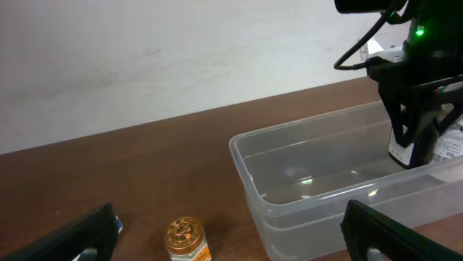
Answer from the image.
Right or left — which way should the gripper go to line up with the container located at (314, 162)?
right
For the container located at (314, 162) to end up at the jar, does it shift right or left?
left
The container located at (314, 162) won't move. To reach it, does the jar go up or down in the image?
up
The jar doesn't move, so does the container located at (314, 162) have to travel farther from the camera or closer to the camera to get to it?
closer
